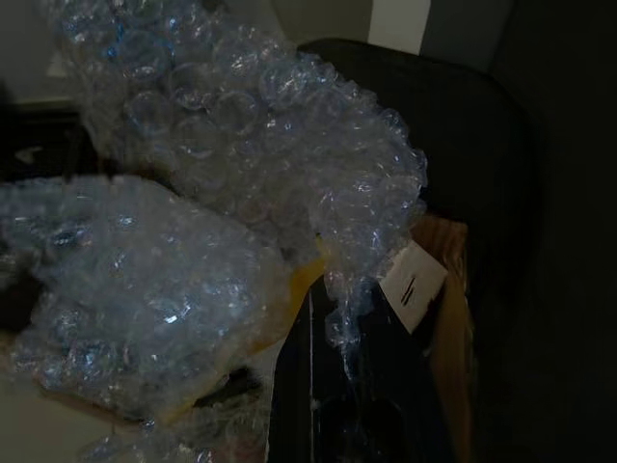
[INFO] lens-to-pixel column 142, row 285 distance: 125mm
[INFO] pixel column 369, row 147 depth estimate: 117mm
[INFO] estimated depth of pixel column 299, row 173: 121mm
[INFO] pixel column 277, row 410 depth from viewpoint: 69mm
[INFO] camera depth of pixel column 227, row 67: 122mm
